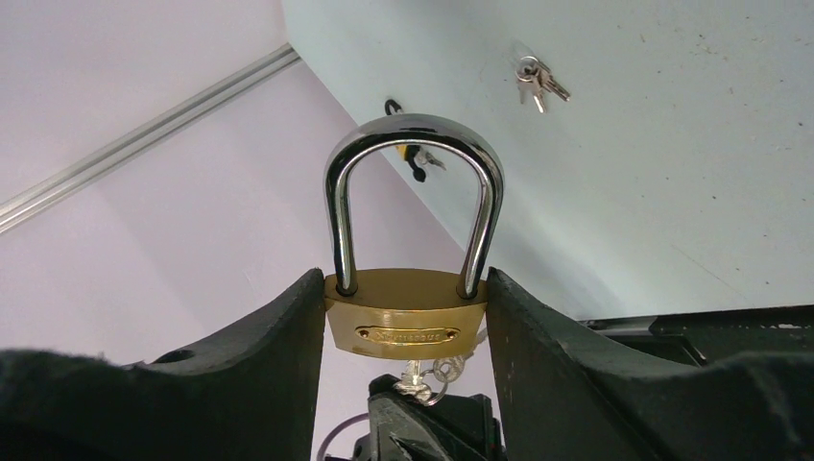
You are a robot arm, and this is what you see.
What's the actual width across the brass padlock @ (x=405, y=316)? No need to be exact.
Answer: 5 cm
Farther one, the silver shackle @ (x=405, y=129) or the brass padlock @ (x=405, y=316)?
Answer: the brass padlock
